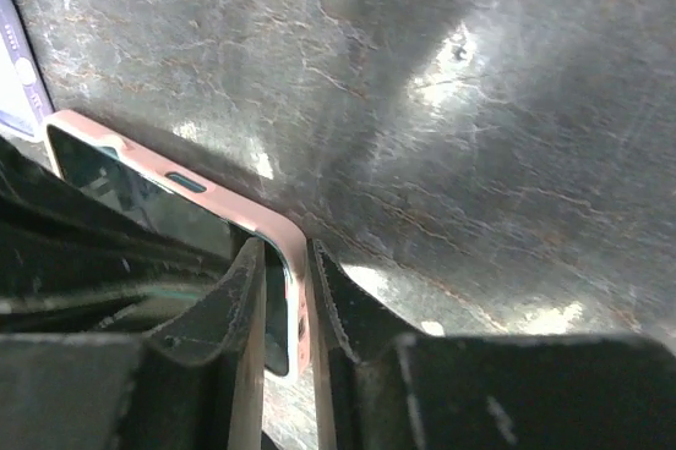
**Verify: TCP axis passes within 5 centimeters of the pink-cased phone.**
yes

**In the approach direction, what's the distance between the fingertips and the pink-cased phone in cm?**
1.6 centimeters

